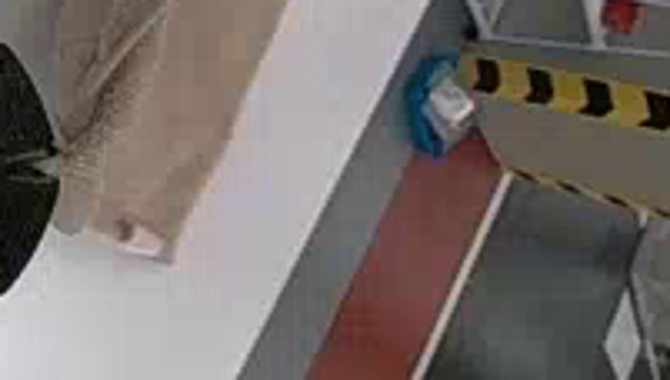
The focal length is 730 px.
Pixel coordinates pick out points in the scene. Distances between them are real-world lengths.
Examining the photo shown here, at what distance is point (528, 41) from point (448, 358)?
155.3 cm

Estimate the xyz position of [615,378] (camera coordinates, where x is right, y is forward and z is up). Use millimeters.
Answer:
(2786, 7442, -1881)

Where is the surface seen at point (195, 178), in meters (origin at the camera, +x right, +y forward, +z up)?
(-0.092, 0.470, 0.008)

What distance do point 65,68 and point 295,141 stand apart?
21.7cm

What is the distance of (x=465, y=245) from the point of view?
10.273 ft

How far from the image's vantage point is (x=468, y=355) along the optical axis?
11.686 feet

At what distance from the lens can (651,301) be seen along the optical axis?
24.537 feet

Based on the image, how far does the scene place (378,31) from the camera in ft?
2.046

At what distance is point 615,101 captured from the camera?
2.287 m

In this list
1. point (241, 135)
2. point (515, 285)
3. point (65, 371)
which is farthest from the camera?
point (515, 285)

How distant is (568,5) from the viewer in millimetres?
2423

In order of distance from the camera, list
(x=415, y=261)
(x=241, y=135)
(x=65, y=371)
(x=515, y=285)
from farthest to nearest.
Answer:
(x=515, y=285) → (x=415, y=261) → (x=241, y=135) → (x=65, y=371)

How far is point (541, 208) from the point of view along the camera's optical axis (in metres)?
3.862

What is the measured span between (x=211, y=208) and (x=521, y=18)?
86.31 inches

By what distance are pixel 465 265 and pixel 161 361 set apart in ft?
9.126

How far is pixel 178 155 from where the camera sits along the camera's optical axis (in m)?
0.460

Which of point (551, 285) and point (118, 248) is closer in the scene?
point (118, 248)

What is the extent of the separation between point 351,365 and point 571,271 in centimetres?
267.1

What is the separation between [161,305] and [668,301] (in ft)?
25.674

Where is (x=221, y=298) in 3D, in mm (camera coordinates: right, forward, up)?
(-86, 545, -81)

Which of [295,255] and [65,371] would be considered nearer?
[65,371]

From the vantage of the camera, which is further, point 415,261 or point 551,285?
point 551,285

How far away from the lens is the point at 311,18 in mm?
548
